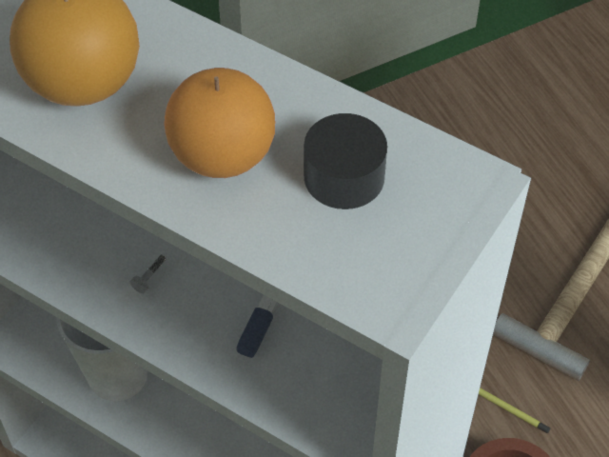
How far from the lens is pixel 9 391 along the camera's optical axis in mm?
1312

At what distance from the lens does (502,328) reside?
1.454 m

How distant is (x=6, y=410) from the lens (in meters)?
1.324

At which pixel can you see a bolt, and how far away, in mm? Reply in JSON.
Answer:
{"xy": [143, 280], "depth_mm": 990}

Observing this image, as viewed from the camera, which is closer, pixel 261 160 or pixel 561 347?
pixel 261 160

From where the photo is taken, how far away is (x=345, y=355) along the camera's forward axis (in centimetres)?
96.8

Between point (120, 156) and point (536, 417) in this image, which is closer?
point (120, 156)

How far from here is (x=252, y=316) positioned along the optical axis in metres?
0.974

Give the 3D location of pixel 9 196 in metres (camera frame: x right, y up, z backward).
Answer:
(-0.241, 0.026, -1.051)

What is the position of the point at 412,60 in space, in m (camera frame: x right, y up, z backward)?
(0.236, 0.367, -2.814)

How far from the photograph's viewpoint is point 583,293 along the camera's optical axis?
58.46 inches

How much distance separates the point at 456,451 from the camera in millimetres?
1089

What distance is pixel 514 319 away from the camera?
4.806ft

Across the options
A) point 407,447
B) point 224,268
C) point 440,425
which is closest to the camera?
point 224,268

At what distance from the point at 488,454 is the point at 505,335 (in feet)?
0.543

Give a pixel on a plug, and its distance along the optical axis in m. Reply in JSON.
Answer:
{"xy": [257, 327], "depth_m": 0.967}

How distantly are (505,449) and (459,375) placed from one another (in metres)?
0.459

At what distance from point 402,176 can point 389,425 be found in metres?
0.156

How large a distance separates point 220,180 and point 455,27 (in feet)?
6.903
